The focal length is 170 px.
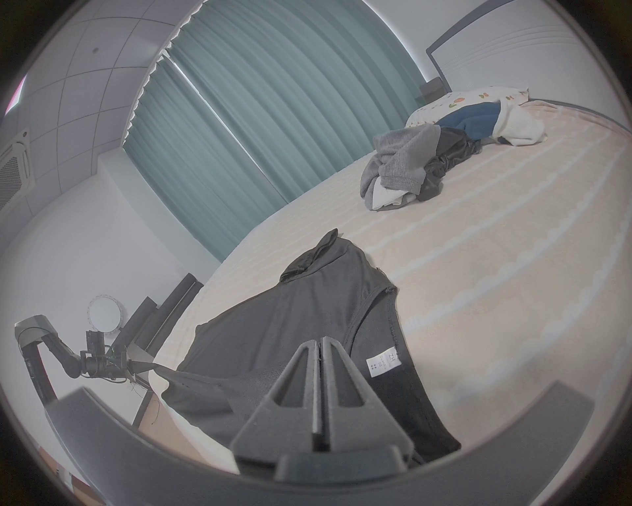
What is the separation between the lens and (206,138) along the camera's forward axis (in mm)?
1429

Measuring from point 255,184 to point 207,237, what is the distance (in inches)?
48.95

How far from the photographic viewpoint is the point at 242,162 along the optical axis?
1572mm

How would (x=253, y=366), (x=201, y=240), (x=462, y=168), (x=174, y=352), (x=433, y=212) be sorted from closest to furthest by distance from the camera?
(x=253, y=366) < (x=433, y=212) < (x=462, y=168) < (x=174, y=352) < (x=201, y=240)

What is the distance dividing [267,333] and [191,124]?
225.9 centimetres

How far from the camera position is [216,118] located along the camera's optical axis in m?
1.282

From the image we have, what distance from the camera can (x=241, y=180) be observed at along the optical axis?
1.696 metres

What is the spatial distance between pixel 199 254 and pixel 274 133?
6.762 feet

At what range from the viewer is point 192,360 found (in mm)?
348

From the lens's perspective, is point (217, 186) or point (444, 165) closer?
point (444, 165)

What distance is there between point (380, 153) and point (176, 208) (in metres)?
2.767

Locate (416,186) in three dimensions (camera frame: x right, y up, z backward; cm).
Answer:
(18.3, 12.1, -27.2)

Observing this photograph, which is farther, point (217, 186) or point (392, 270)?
point (217, 186)

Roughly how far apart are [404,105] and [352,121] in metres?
0.487

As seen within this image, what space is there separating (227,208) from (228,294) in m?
1.717

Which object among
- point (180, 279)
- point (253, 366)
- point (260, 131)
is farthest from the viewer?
point (180, 279)

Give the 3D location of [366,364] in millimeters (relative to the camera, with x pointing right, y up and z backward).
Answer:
(52, -112, -149)

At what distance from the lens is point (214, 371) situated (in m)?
0.262

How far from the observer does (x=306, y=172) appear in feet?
5.076

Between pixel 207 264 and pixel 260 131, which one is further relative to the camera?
pixel 207 264

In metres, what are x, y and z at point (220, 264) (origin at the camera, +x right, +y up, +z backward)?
(-1.580, -0.186, -2.610)

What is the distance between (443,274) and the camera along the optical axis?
0.551 feet

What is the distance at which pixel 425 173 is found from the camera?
272 millimetres
